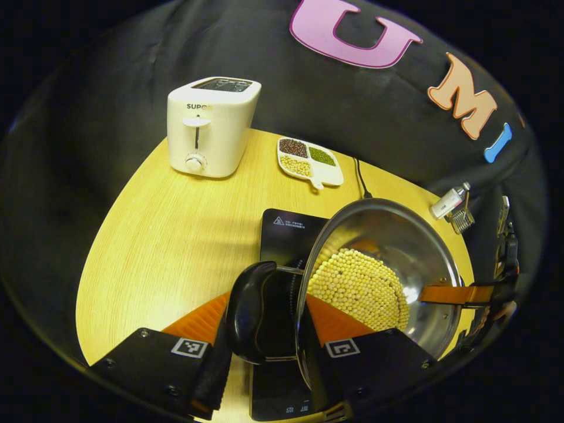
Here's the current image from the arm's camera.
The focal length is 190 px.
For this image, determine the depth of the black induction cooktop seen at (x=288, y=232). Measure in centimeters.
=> 22 cm
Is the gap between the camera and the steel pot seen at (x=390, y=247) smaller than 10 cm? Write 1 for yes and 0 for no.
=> 0
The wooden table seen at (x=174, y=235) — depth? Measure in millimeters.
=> 210 mm
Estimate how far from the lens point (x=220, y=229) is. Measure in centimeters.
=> 24 cm
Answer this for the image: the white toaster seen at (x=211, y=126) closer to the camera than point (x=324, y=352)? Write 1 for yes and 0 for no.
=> 0
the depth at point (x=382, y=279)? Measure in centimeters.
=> 21 cm
